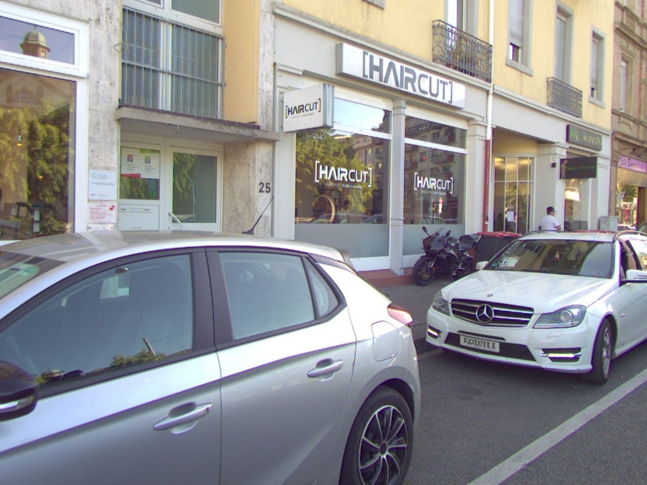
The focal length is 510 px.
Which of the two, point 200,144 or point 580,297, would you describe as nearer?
point 580,297

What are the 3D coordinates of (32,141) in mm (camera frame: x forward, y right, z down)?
(7635, -4600, -1535)

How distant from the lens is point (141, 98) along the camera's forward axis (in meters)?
6.92

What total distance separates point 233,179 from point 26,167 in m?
3.44

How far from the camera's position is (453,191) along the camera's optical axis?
12.1 m

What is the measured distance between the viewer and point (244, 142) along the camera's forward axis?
7.82 meters

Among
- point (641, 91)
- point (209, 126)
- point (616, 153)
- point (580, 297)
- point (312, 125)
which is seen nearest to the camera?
point (580, 297)

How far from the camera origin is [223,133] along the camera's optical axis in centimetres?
728

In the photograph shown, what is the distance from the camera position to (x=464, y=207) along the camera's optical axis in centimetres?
1254

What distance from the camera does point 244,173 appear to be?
7823 mm

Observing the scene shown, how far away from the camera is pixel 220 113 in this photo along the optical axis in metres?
8.10

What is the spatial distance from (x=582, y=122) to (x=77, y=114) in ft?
51.8

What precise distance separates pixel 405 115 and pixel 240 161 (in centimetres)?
388

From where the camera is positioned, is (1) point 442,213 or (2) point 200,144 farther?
(1) point 442,213

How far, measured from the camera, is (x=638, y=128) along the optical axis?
68.4 feet

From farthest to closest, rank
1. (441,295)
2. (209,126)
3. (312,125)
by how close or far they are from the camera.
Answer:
1. (312,125)
2. (209,126)
3. (441,295)

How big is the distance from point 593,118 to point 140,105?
15.6 meters

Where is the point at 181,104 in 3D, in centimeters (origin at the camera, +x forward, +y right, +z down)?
(745, -216, -201)

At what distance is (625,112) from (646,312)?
646 inches

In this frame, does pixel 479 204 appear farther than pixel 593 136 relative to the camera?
No

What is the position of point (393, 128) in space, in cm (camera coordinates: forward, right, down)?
(1021, 138, -221)

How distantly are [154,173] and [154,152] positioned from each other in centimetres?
30

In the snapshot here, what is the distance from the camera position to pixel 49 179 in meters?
7.09
